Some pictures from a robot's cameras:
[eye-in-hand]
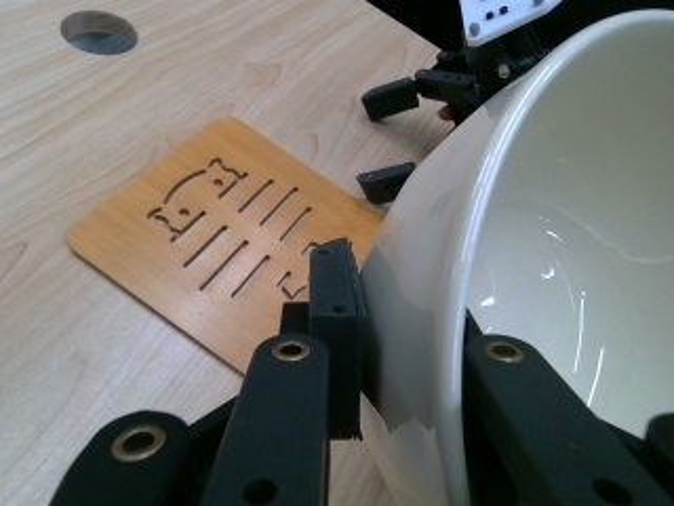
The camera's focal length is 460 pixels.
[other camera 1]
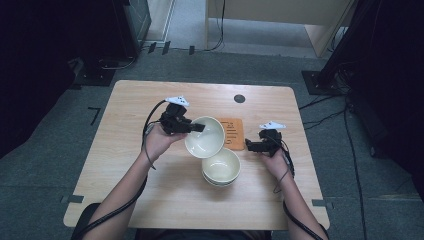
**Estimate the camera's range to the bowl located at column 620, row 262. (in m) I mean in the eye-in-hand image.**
about 0.177 metres

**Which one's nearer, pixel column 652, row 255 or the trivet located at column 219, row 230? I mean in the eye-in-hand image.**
pixel column 652, row 255

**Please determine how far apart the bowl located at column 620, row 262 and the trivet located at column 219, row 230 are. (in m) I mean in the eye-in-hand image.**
about 0.195 metres

